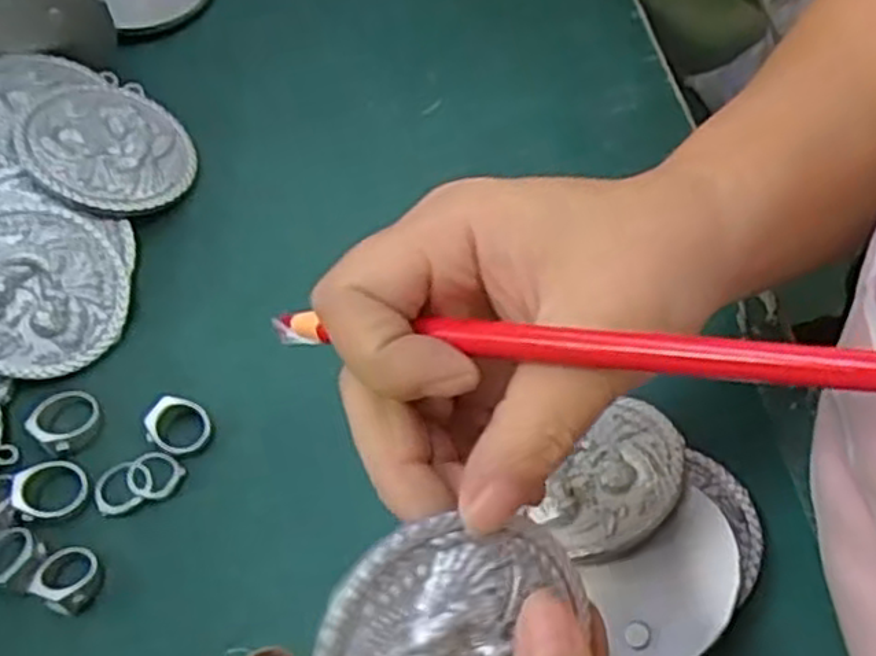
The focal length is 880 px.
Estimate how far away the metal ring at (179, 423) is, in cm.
36.0
